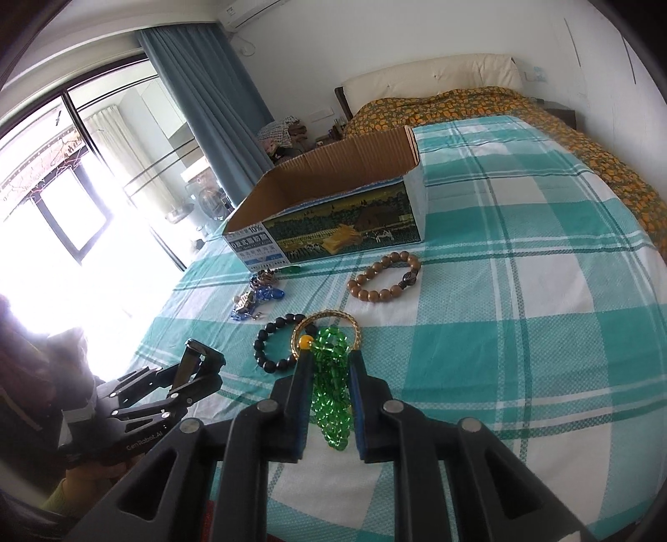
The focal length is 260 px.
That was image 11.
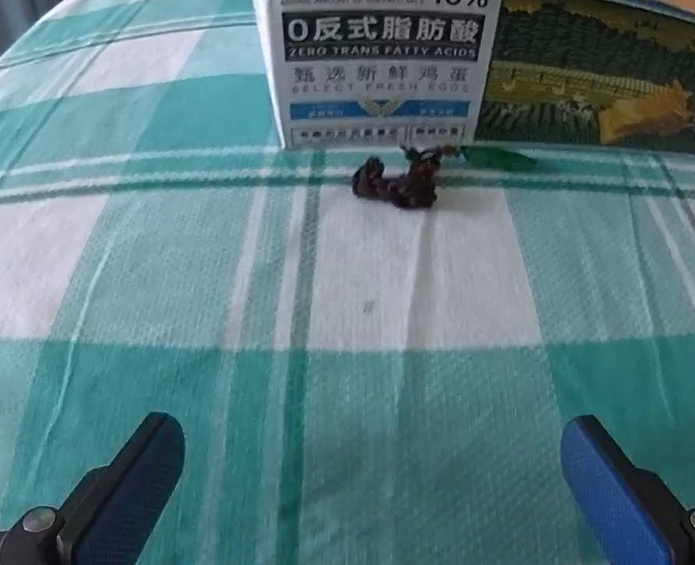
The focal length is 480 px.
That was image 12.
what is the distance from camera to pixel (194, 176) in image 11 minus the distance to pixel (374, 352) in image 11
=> 86.2 inches
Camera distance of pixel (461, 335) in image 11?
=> 7.4 inches
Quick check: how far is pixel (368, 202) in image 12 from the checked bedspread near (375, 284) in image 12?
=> 1.6 inches
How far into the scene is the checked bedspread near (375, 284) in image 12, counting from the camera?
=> 6.4 inches
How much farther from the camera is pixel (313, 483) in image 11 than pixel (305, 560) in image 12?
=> 1.7 inches
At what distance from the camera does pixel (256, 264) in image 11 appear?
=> 15.3 inches
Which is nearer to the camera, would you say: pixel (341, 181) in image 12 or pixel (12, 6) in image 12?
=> Pixel (341, 181) in image 12
